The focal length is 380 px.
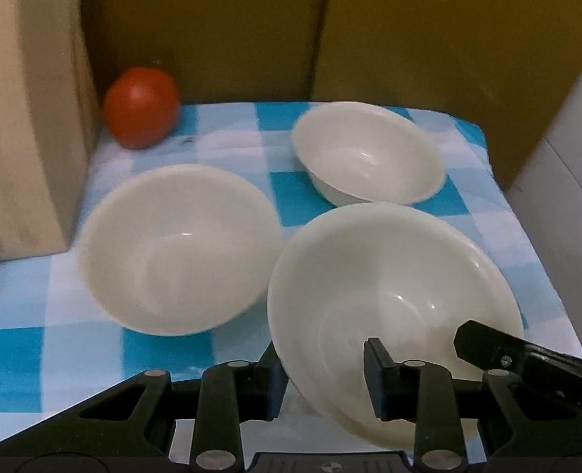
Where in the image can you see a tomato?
(141,107)

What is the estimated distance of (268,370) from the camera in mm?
106

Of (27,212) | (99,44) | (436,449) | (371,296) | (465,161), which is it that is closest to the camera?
(436,449)

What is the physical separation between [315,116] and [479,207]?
16.0cm

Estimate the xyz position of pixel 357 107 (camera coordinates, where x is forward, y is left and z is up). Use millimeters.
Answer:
(297, -52, 106)

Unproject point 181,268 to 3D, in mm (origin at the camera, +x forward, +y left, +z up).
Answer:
(232, 68, -19)

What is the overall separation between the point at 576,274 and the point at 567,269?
0.057 ft

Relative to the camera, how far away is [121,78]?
0.26 metres

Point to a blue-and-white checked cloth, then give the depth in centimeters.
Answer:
(25, 347), 18.5 centimeters

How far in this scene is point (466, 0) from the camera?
291 mm

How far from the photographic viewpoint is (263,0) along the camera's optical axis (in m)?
0.28

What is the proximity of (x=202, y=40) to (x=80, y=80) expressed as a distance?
0.11 meters

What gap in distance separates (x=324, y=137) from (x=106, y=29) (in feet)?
0.69

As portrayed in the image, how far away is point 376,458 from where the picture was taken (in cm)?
6.0

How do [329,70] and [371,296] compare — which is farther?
[329,70]

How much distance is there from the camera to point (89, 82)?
27.1 centimetres

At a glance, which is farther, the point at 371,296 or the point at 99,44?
the point at 99,44

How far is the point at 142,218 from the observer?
220 millimetres

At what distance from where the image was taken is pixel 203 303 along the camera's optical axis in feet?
0.72
